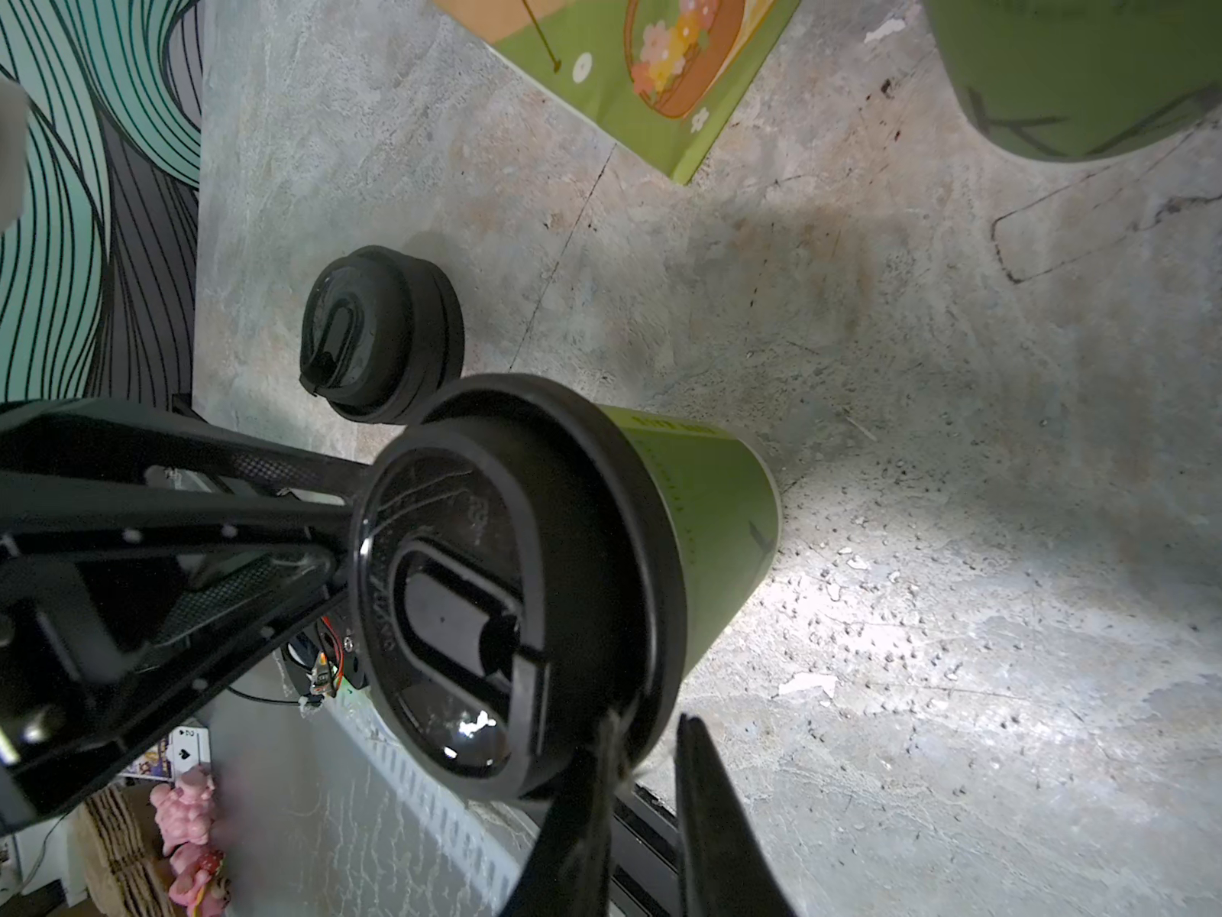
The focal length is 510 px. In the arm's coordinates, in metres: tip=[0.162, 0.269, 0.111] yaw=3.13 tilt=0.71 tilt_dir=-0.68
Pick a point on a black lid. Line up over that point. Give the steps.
Black lid: pixel (522, 619)
Spot straight below the gripper: (638, 747)
Error right in the picture ≈ -0.014 m
Error up in the picture ≈ 0.025 m
Picture right, in the arm's axes = (cos(yaw), sin(yaw)) = (cos(3.13), sin(3.13)) = (-1.000, 0.012)
Picture up, in the arm's axes = (-sin(yaw), cos(yaw)) = (-0.012, -1.000)
Move = error right × picture right + error up × picture up = -0.014 × (-1.000, 0.012) + 0.025 × (-0.012, -1.000) = (0.014, -0.025) m
Target = tip + move = (0.162, 0.269) + (0.014, -0.025) = (0.176, 0.244) m
Distance to move = √(0.014² + (-0.025)²) = 0.029 m
Already lined up (within 0.02 m)? 0.029 ≥ 0.02, so no
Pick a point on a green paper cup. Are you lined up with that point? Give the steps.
Green paper cup: pixel (1077, 78)
Spot straight below the gripper: (638, 747)
Error right in the picture ≈ 0.063 m
Error up in the picture ≈ 0.114 m
Picture right, in the arm's axes = (cos(yaw), sin(yaw)) = (cos(3.13), sin(3.13)) = (-1.000, 0.012)
Picture up, in the arm's axes = (-sin(yaw), cos(yaw)) = (-0.012, -1.000)
Move = error right × picture right + error up × picture up = 0.063 × (-1.000, 0.012) + 0.114 × (-0.012, -1.000) = (-0.064, -0.113) m
Target = tip + move = (0.162, 0.269) + (-0.064, -0.113) = (0.098, 0.156) m
Distance to move = √((-0.064)² + (-0.113)²) = 0.130 m
Lined up (within 0.02 m)? 0.130 ≥ 0.02, so no
